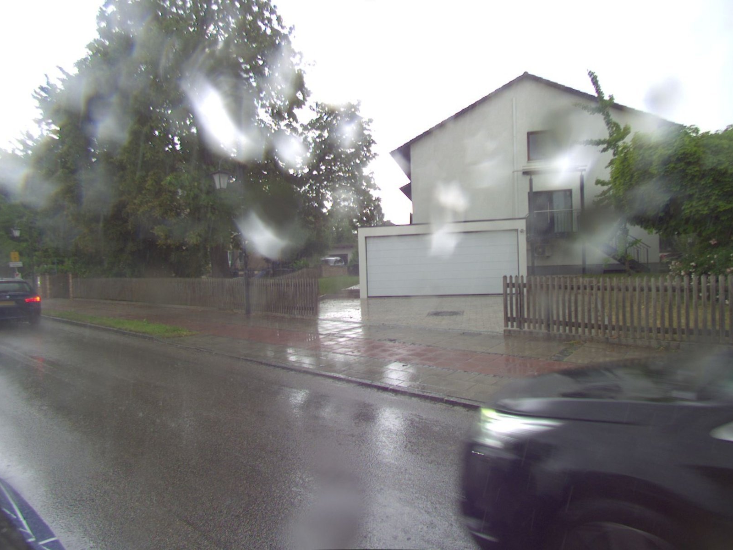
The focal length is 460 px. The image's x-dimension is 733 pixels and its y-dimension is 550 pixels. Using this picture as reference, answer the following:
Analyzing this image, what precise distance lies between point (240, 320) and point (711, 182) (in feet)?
41.2

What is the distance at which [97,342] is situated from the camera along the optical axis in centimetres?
1054

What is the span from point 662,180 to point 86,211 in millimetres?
20665

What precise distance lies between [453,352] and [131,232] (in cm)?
1407

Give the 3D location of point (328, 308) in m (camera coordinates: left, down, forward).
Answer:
(1.23, 1.05, 14.95)

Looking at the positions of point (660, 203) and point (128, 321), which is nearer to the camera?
point (660, 203)

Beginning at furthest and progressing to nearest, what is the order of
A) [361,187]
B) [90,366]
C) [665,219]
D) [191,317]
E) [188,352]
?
[361,187] → [191,317] → [665,219] → [188,352] → [90,366]

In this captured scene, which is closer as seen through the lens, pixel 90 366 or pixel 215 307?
pixel 90 366

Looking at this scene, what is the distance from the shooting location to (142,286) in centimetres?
1898

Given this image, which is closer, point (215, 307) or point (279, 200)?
point (215, 307)

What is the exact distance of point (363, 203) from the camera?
19.3 metres

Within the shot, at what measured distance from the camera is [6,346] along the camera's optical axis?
403 inches

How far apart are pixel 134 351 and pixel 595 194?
1966 centimetres

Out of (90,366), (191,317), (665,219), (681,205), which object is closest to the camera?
(90,366)

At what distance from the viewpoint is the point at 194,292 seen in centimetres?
1624

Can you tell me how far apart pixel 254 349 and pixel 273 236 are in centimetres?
1016

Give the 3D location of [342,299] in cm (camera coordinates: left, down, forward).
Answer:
(90, 92, 1761)

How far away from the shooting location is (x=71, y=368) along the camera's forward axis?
303 inches

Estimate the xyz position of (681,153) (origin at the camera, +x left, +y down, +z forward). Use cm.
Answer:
(-659, -246, 944)

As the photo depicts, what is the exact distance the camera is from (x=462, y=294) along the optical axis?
16.3m

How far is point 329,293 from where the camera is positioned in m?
18.4

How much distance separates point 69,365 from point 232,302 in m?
6.99

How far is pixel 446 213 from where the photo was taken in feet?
73.1
